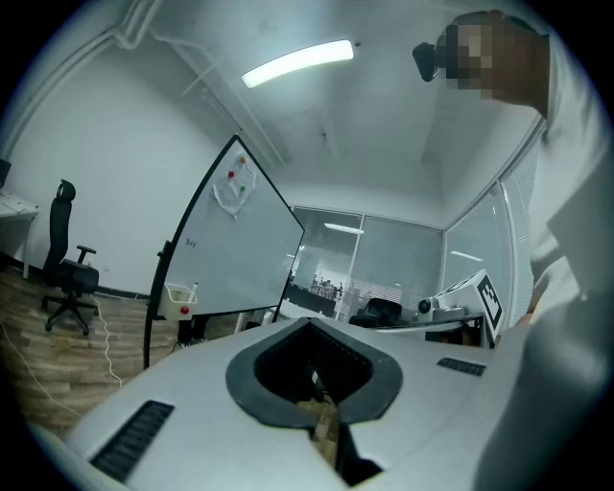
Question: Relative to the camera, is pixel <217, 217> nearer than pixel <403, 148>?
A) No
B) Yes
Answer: B)

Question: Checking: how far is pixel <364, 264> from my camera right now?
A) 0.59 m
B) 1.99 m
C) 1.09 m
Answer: B)

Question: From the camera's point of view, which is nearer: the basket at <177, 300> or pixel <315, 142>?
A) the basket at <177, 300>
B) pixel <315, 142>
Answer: A)

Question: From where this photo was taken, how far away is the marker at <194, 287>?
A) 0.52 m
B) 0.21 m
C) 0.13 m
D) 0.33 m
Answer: A)

